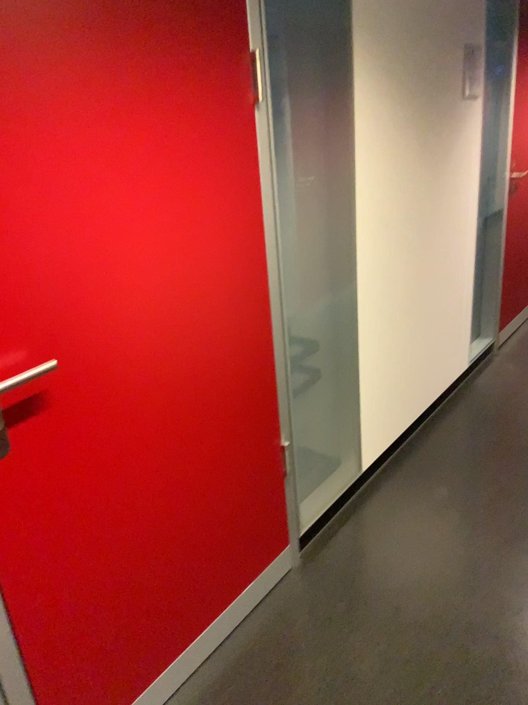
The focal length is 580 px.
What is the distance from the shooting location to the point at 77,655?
1.34 m

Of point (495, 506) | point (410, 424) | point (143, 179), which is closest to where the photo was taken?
point (143, 179)

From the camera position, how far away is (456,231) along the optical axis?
2.87 m

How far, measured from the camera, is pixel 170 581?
61.6 inches

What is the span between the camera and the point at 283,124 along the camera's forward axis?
66.3 inches

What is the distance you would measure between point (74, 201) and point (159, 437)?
603 millimetres

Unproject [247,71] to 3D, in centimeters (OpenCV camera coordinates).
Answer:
(-4, -71, 151)

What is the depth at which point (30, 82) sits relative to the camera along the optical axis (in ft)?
3.41

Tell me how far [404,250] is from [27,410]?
1759 mm

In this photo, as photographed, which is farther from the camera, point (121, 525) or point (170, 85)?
point (121, 525)

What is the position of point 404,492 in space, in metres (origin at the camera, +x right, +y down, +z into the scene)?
(0.59, 0.62, 2.43)

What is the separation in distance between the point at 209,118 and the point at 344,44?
84 centimetres

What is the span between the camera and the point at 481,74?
9.36 feet

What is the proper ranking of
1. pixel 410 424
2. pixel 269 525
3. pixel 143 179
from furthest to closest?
pixel 410 424, pixel 269 525, pixel 143 179

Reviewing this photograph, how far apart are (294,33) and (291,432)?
4.28 ft

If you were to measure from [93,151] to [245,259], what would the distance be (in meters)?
0.55

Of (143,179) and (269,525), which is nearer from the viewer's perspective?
(143,179)

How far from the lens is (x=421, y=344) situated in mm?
2756

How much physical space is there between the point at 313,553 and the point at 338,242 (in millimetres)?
1123

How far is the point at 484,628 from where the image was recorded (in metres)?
1.75

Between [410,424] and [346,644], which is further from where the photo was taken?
[410,424]

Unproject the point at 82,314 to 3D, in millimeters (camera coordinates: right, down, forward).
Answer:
(-373, -64, 1206)

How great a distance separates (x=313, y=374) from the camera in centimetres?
204
